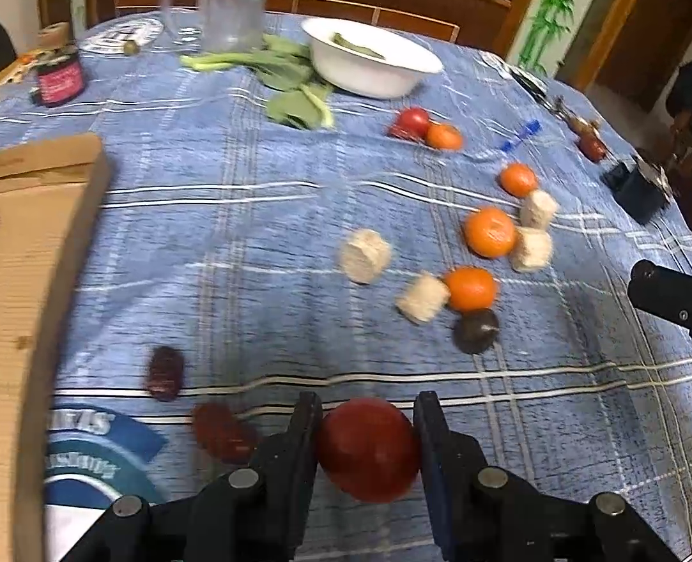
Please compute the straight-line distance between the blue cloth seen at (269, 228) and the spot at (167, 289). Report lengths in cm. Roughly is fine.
7 centimetres
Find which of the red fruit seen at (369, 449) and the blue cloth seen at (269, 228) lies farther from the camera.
The blue cloth
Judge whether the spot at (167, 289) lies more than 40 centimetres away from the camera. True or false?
False
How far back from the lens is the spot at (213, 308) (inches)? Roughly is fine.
8 inches
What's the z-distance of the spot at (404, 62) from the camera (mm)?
391 millimetres
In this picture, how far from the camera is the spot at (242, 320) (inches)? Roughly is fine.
8 inches
